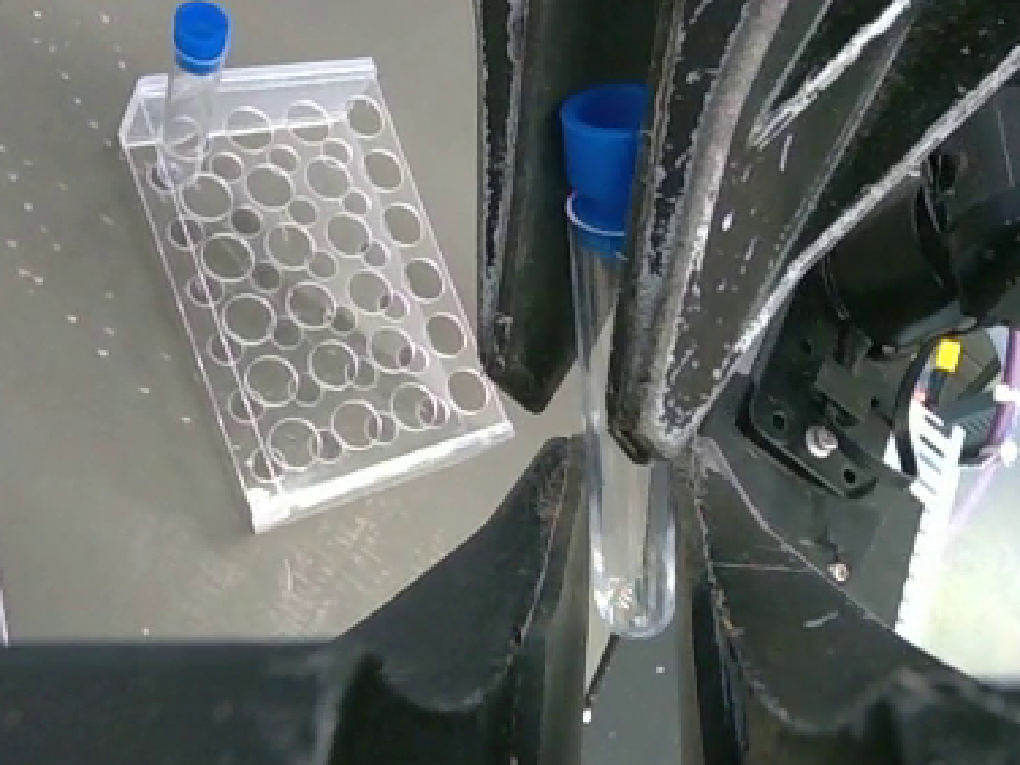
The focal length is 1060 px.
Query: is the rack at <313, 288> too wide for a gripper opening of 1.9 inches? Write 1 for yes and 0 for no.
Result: 1
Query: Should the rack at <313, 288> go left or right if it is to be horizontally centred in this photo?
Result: right
